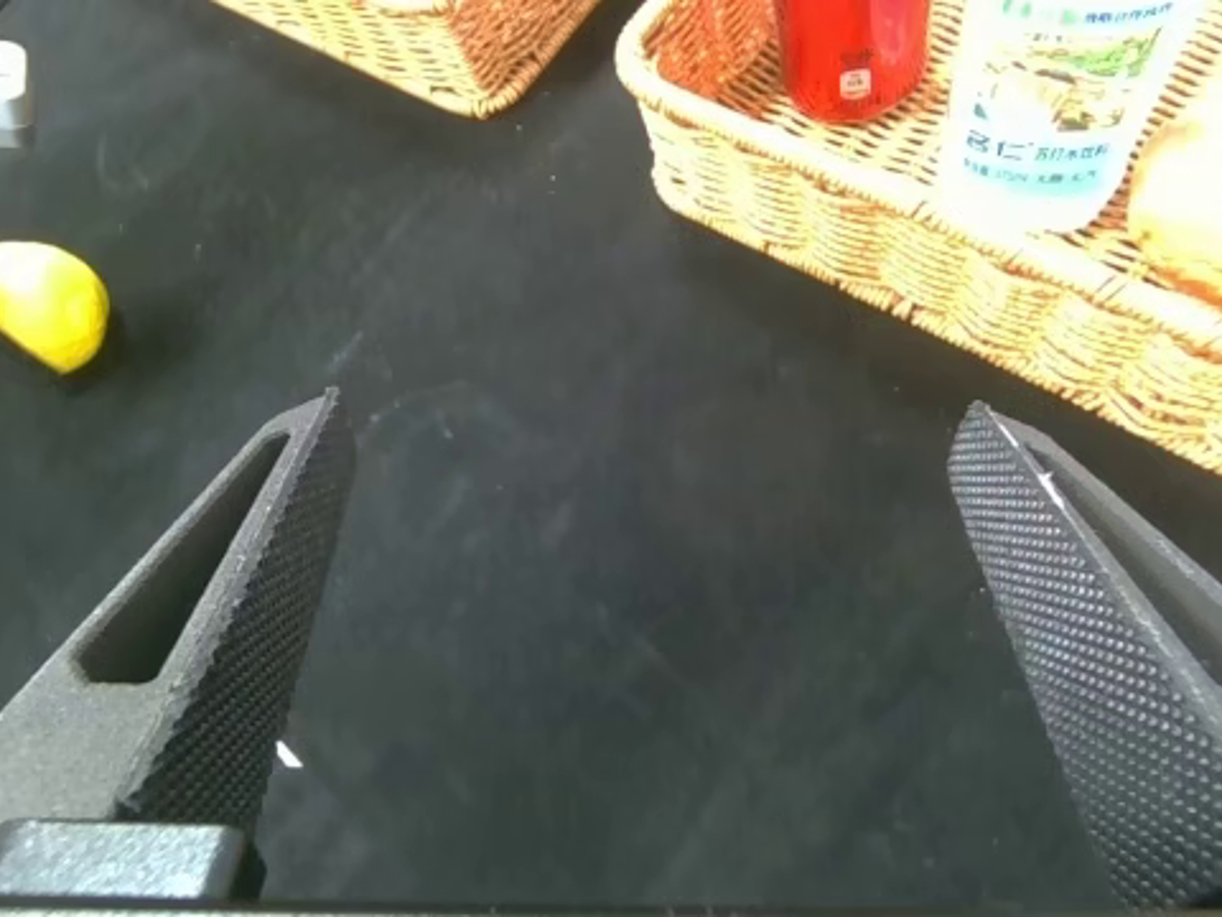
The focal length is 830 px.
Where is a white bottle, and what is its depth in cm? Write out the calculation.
Location: (1062, 67)
Edge pixels: (953, 87), (1143, 122)
Span in the image = sqrt((1143 - 953)**2 + (122 - 87)**2) = 193 px
Real span ~ 5.6 cm
Distance from the camera = focal length * real span / span in the image = 830 * 5.6 / 193 = 24.1 cm
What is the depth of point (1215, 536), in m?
0.252
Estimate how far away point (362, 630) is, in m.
0.319
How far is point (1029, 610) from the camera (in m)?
0.108
